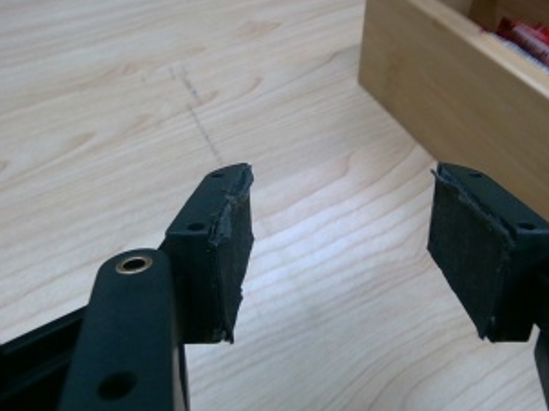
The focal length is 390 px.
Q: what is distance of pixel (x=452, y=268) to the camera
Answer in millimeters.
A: The depth is 96 millimeters.
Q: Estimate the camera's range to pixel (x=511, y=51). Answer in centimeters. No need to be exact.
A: About 16 centimeters from the camera.
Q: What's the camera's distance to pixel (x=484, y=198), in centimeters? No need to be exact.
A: The depth is 8 centimeters.
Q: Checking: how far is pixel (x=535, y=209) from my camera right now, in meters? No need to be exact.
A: The camera is 0.17 meters from pixel (x=535, y=209).
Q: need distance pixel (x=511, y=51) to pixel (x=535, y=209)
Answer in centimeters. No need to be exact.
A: Looks like 7 centimeters.
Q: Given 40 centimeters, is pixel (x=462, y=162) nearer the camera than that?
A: yes
